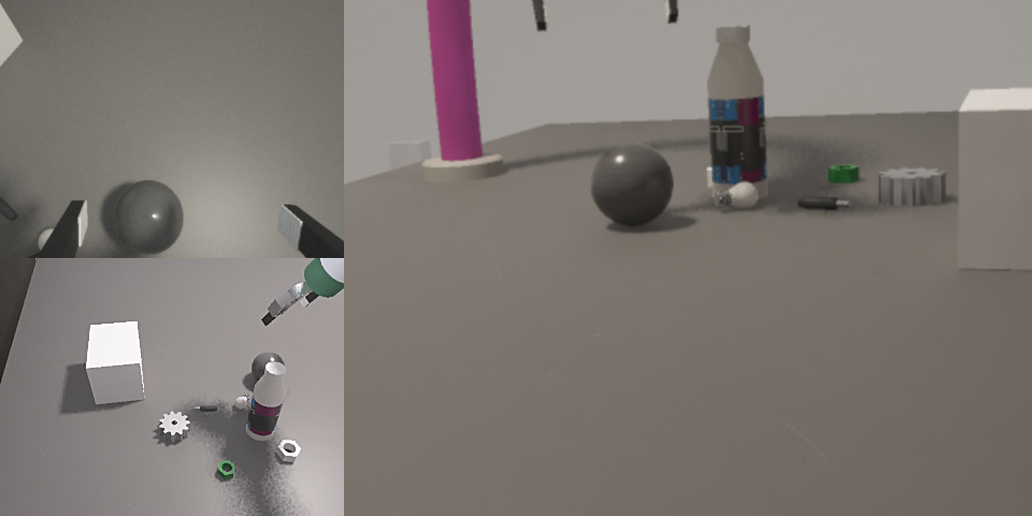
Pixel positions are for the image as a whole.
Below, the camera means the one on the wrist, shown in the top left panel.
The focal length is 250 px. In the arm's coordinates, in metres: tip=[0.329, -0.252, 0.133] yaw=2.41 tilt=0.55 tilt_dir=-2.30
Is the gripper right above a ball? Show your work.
Ball: at (148, 216)
Where the gripper would land: (161, 215)
Offset right in the picture ≈ -0.012 m
Offset up in the picture ≈ -0.001 m
Picture right, in the arm's axes = (cos(yaw), sin(yaw)) = (cos(2.41), sin(2.41)) = (-0.744, 0.668)
Picture up, in the arm's axes = (-sin(yaw), cos(yaw)) = (-0.668, -0.744)
Move = offset right × picture right + offset up × picture up = -0.012 × (-0.744, 0.668) + (-0.001) × (-0.668, -0.744) = (0.010, -0.007) m
New position = tip + move = (0.329, -0.252) + (0.010, -0.007) = (0.339, -0.259) m
Length of the move = √(0.010² + (-0.007)²) = 0.012 m
Lined up (within 0.02 m)? 0.012 < 0.02, so yes
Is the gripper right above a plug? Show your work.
Plug: at (1, 205)
Where the gripper would land: (161, 215)
Offset right in the picture ≈ -0.163 m
Offset up in the picture ≈ 0.006 m
Picture right, in the arm's axes = (cos(yaw), sin(yaw)) = (cos(2.41), sin(2.41)) = (-0.744, 0.668)
Picture up, in the arm's axes = (-sin(yaw), cos(yaw)) = (-0.668, -0.744)
Move = offset right × picture right + offset up × picture up = -0.163 × (-0.744, 0.668) + 0.006 × (-0.668, -0.744) = (0.117, -0.113) m
New position = tip + move = (0.329, -0.252) + (0.117, -0.113) = (0.446, -0.365) m
Length of the move = √(0.117² + (-0.113)²) = 0.163 m
Lined up (within 0.02 m)? 0.163 ≥ 0.02, so no
